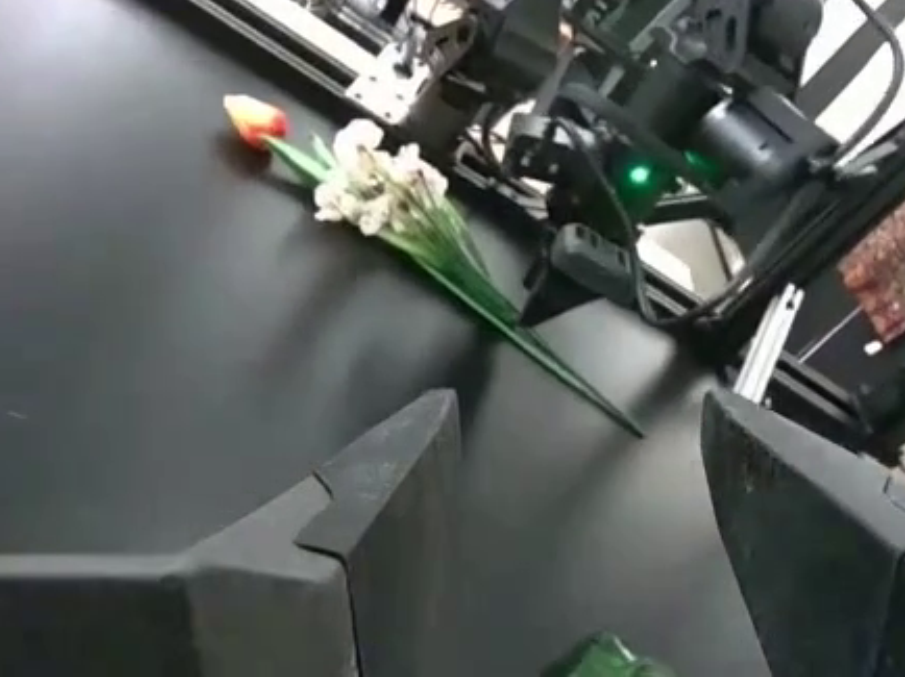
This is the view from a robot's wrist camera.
fingers -> the orange tulip: lateral, vertical, depth? Answer in a sentence.
My fingers reach the orange tulip once I move 200 millimeters left, 20 millimeters up and 390 millimeters forward.

